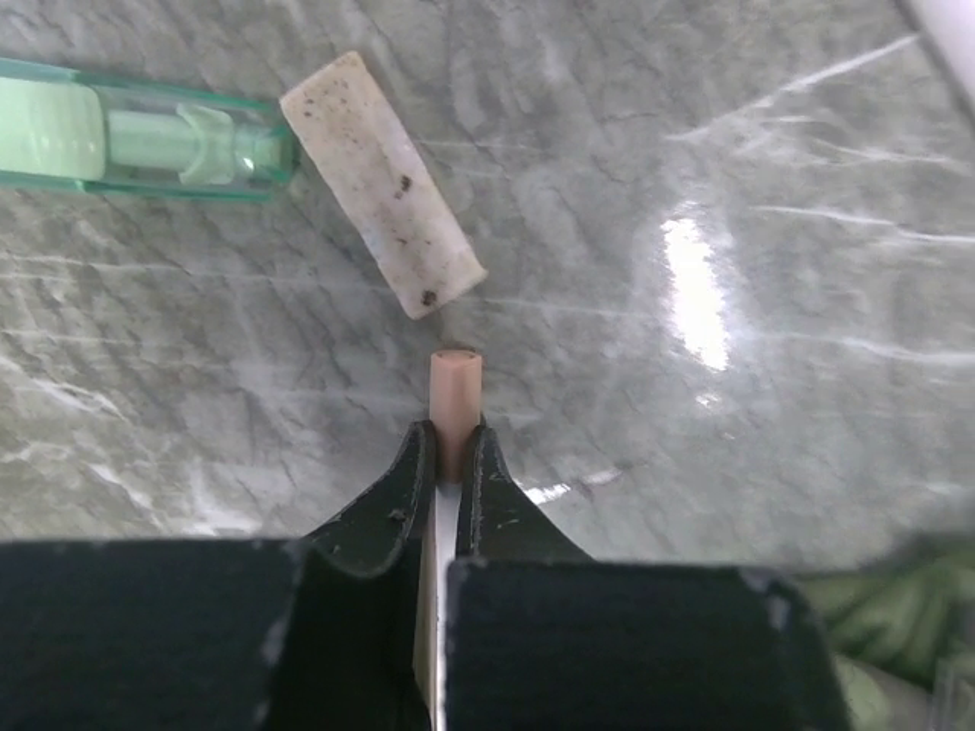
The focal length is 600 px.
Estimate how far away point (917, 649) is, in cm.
15.1
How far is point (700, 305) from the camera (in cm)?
14.5
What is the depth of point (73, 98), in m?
0.121
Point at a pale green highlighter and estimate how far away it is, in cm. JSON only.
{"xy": [93, 133], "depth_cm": 12.3}
